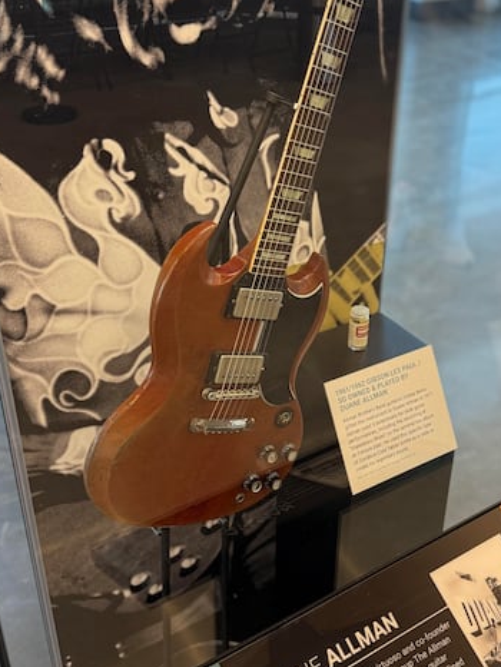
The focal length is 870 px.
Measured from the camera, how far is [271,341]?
39.5 inches

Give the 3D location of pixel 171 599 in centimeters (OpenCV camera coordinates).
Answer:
(-12, 40, 135)

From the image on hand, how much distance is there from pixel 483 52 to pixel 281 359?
4.63 m

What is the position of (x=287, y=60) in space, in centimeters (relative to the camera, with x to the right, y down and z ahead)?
(4, -32, 102)

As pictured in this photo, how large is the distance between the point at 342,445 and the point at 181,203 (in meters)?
0.37

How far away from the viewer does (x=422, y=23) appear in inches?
223

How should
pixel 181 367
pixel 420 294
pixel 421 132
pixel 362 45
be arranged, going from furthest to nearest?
1. pixel 421 132
2. pixel 420 294
3. pixel 362 45
4. pixel 181 367

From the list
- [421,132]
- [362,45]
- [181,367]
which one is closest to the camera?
[181,367]

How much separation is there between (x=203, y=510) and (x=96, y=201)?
0.40m

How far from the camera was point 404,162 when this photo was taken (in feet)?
11.9

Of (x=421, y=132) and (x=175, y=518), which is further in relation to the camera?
(x=421, y=132)

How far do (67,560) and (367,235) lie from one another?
2.05 ft

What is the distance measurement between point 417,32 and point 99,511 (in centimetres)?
499

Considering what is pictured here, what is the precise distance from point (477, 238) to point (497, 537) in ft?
6.90

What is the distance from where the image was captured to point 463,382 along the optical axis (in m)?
2.21

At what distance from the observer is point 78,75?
0.87 m

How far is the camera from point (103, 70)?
2.91ft

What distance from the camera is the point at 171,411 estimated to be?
962 millimetres

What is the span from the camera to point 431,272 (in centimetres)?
281

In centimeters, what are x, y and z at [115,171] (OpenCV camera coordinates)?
(-15, -18, 96)

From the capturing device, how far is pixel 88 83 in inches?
34.8

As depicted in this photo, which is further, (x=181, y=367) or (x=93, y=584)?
(x=93, y=584)

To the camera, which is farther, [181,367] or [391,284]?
[391,284]
